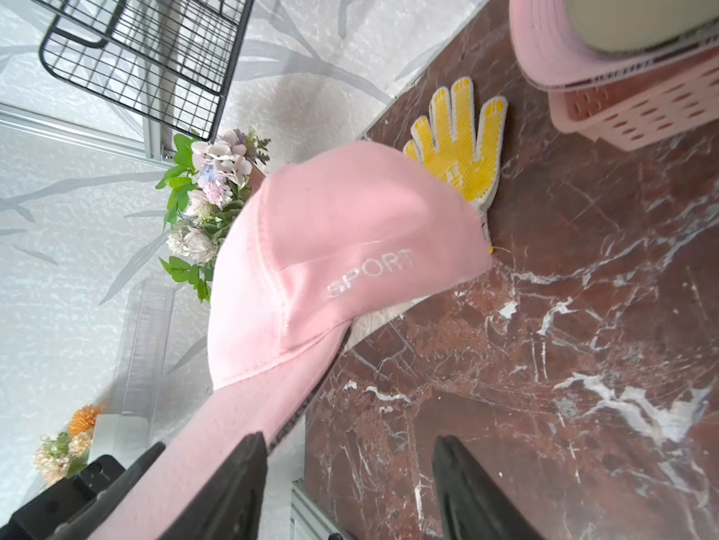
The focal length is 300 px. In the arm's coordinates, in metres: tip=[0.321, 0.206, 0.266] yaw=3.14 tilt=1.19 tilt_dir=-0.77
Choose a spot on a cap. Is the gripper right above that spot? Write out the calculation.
Cap: pixel (336, 244)
Spot straight below the gripper: (664, 397)
Offset right in the picture: about -0.026 m
Offset up in the picture: about 0.071 m
Picture right, in the arm's axes = (cos(yaw), sin(yaw)) = (cos(3.14), sin(3.14)) = (-1.000, 0.002)
Picture up, in the arm's axes = (-sin(yaw), cos(yaw)) = (-0.002, -1.000)
Move = offset right * picture right + offset up * picture up = -0.026 * (-1.000, 0.002) + 0.071 * (-0.002, -1.000) = (0.026, -0.071) m
New position = tip + move = (0.321, 0.206) + (0.026, -0.071) = (0.347, 0.135) m
Length of the move = sqrt(0.026^2 + (-0.071)^2) = 0.076 m
Lined up (within 0.02 m)? 0.076 >= 0.02, so no
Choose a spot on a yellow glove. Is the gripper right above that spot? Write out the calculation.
Yellow glove: pixel (462, 141)
Spot straight below the gripper: (664, 397)
Offset right in the picture: about -0.133 m
Offset up in the picture: about 0.271 m
Picture right, in the arm's axes = (cos(yaw), sin(yaw)) = (cos(3.14), sin(3.14)) = (-1.000, 0.002)
Picture up, in the arm's axes = (-sin(yaw), cos(yaw)) = (-0.002, -1.000)
Move = offset right * picture right + offset up * picture up = -0.133 * (-1.000, 0.002) + 0.271 * (-0.002, -1.000) = (0.132, -0.271) m
New position = tip + move = (0.321, 0.206) + (0.132, -0.271) = (0.453, -0.065) m
Length of the move = sqrt(0.132^2 + (-0.271)^2) = 0.301 m
Lined up (within 0.02 m)? 0.301 >= 0.02, so no
